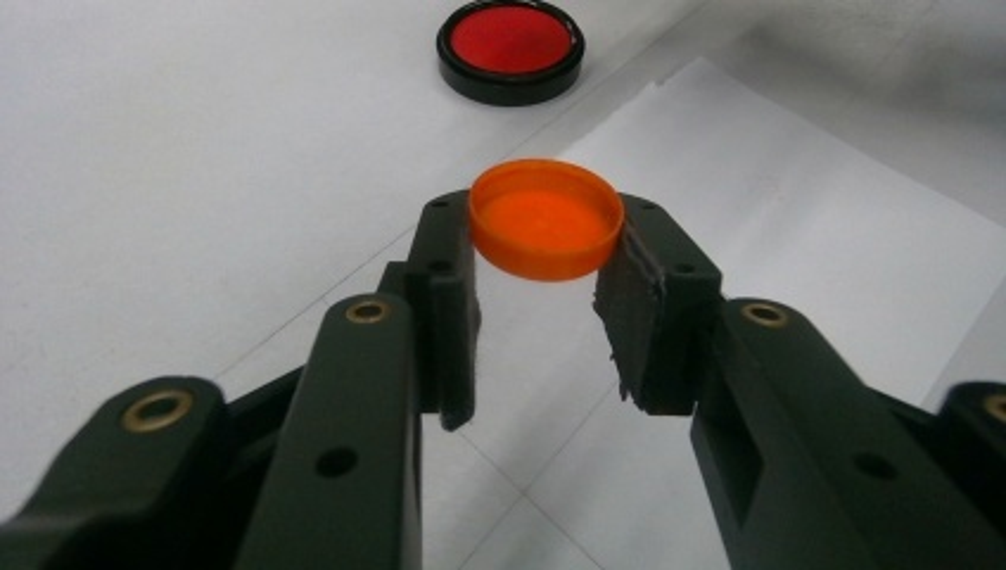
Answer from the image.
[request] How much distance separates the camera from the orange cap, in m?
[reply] About 0.112m.
